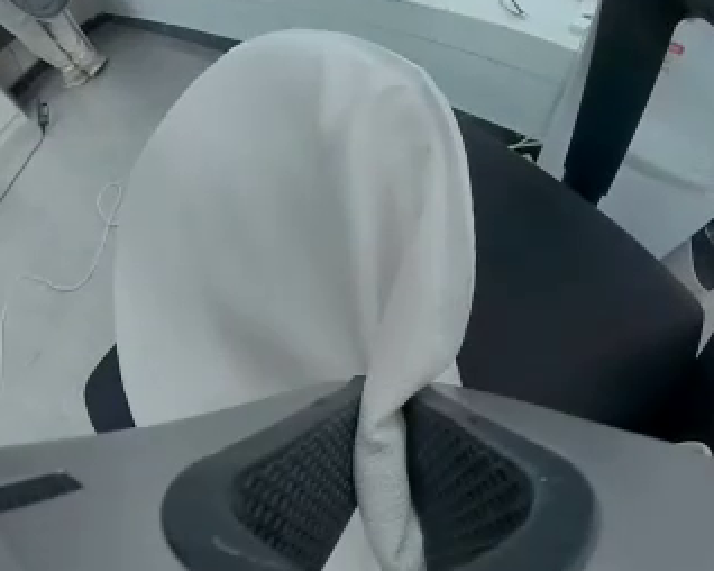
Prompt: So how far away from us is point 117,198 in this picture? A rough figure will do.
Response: About 1.07 metres.

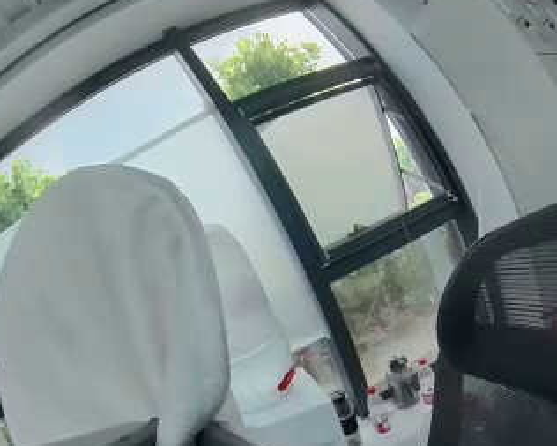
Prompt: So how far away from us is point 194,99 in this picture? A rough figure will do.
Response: About 1.37 metres.

